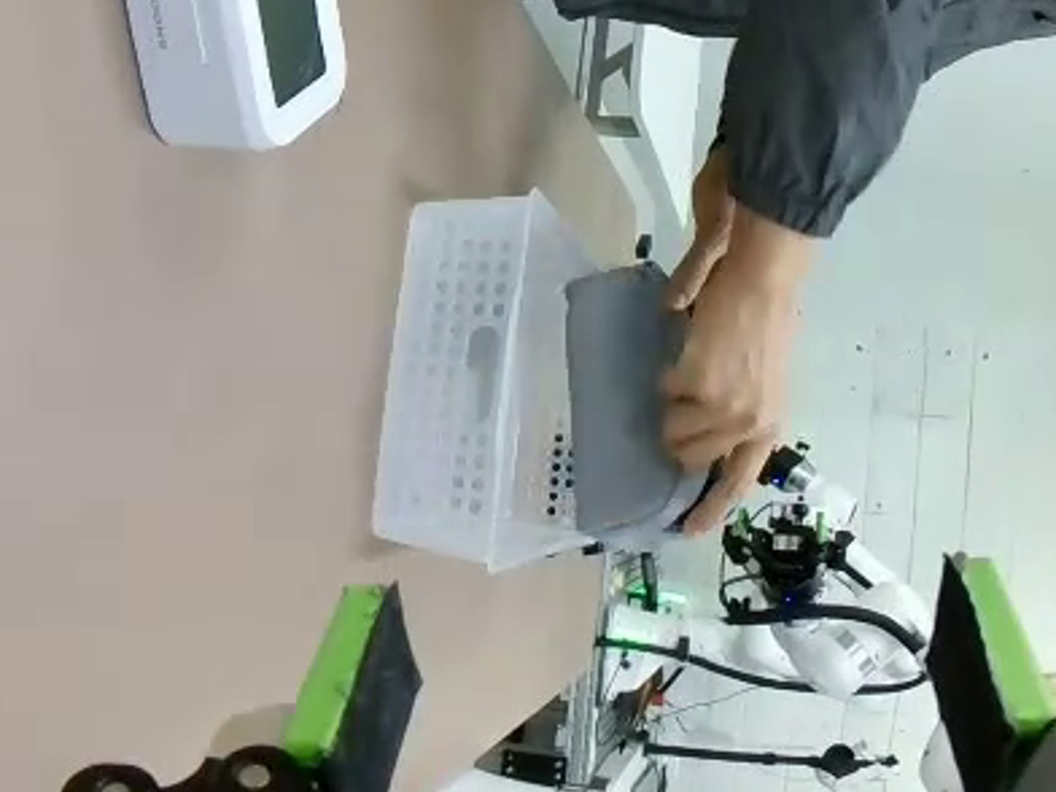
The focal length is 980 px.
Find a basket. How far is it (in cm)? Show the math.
Position in the image: (475, 470)
Edge pixels: (478, 561), (489, 200)
Size in pixels = sqrt((489 - 478)**2 + (561 - 200)**2) = 361 px
Actual size ~ 19.7 cm
Depth = focal length * actual size / size in pixels = 980 * 19.7 / 361 = 53.5 cm
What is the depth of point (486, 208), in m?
0.540
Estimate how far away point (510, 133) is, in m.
0.723
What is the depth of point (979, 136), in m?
3.184
